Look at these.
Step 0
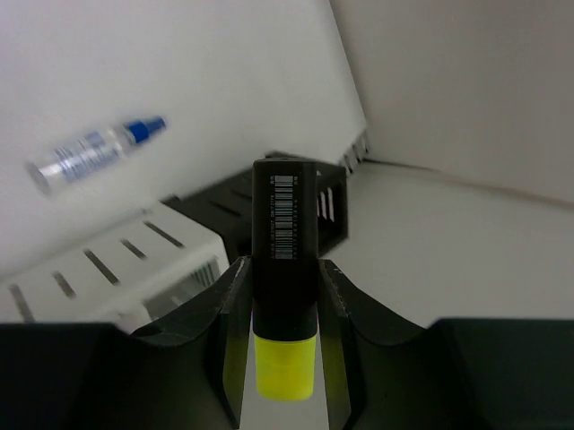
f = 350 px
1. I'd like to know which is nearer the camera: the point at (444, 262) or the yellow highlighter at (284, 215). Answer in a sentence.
Of the point at (444, 262) and the yellow highlighter at (284, 215), nearest the camera position is the yellow highlighter at (284, 215).
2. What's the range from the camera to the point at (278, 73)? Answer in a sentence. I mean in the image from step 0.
As far as I can tell, the point at (278, 73) is 0.483 metres from the camera.
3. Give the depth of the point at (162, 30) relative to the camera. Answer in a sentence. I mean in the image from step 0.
The distance between the lens and the point at (162, 30) is 0.361 metres.
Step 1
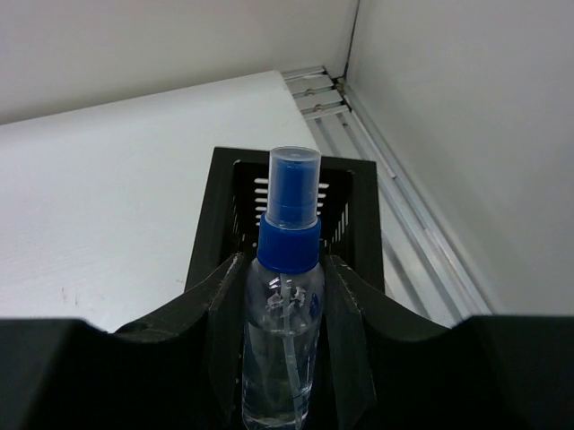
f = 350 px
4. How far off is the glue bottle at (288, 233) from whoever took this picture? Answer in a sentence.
The scene depth at the glue bottle at (288, 233) is 0.124 metres.
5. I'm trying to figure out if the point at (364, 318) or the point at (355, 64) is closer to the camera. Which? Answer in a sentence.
When the point at (364, 318) and the point at (355, 64) are compared by distance to the camera, the closer is the point at (364, 318).
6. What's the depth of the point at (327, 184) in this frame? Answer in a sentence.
From where the picture was taken, the point at (327, 184) is about 0.240 metres away.
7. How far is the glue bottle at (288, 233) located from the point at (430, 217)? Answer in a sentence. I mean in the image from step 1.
Measured in 3D, the distance from the glue bottle at (288, 233) to the point at (430, 217) is 0.312 metres.
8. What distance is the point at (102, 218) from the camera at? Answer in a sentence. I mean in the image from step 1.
Along the camera's viewing axis, the point at (102, 218) is 0.341 metres out.
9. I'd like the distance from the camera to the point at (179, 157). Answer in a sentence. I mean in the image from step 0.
Measured from the camera, the point at (179, 157) is 0.416 metres away.
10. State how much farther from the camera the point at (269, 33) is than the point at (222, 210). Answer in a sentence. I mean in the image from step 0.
The depth gap between the point at (222, 210) and the farther point at (269, 33) is 0.079 metres.
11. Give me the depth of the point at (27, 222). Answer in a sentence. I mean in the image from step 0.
The point at (27, 222) has a depth from the camera of 0.325 metres.
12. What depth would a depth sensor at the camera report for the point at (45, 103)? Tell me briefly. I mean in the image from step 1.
The point at (45, 103) sits 0.396 metres from the camera.
